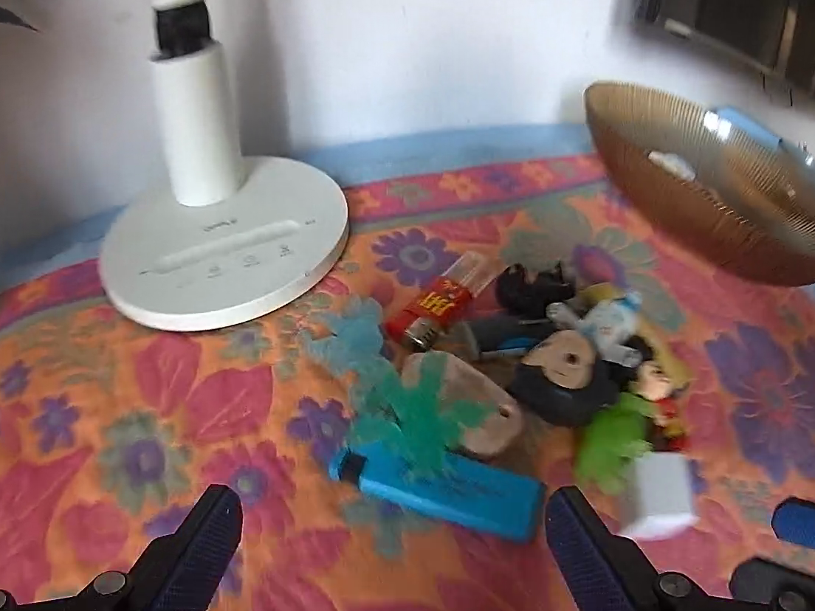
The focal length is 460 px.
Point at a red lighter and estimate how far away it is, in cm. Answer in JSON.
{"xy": [432, 312], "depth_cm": 21.8}
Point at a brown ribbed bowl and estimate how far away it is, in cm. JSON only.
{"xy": [765, 238], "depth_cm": 19.2}
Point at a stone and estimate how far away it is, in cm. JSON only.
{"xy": [489, 429], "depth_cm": 18.1}
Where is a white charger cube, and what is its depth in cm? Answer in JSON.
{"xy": [661, 494], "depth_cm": 14.7}
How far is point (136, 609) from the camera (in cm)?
6.3
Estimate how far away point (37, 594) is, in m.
0.128
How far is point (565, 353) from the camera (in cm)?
17.5
